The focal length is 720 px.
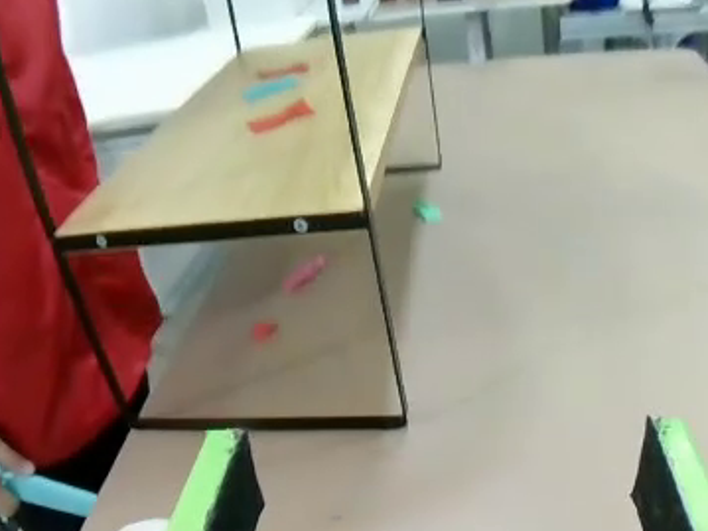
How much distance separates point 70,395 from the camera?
0.694 m

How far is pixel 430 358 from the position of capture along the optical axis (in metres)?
0.520

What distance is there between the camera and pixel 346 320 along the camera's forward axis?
0.582 m

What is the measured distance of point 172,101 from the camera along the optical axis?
123.0 cm

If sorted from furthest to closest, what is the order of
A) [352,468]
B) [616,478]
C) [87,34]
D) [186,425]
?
1. [87,34]
2. [186,425]
3. [352,468]
4. [616,478]

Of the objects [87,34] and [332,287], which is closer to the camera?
[332,287]

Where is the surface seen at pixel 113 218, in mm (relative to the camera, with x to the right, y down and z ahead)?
(-150, -28, 430)

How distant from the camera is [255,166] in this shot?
458 millimetres

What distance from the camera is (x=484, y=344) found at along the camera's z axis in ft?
1.718

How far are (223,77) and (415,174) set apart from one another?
0.249 metres

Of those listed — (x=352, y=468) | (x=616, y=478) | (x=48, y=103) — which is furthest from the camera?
(x=48, y=103)

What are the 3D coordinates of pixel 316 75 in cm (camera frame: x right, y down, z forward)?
(-3.4, -16.4, 61.0)

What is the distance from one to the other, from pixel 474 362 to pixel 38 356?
418mm

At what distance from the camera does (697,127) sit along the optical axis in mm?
781

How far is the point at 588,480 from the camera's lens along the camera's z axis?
0.395 meters

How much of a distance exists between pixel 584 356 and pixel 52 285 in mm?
485

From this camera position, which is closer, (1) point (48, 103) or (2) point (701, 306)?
(2) point (701, 306)

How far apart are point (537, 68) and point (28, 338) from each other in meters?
0.808

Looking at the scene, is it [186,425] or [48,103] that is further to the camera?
[48,103]

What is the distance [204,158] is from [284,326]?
0.546ft

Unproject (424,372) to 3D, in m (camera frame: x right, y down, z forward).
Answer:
(0.050, 0.076, 0.507)

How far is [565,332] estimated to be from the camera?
515 millimetres

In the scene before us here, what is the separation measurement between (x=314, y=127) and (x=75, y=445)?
443mm
